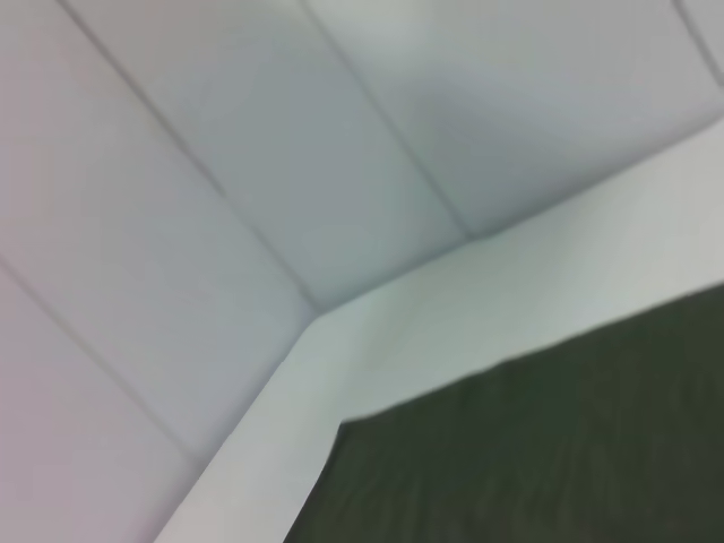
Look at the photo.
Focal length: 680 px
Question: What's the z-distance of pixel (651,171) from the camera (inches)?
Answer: 33.9 in

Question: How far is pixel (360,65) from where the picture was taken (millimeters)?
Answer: 982 mm

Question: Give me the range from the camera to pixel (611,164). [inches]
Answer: 36.6 in

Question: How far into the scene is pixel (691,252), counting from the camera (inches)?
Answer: 25.6 in

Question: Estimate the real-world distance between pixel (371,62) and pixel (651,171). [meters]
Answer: 0.404 m

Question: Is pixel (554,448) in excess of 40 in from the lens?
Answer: No

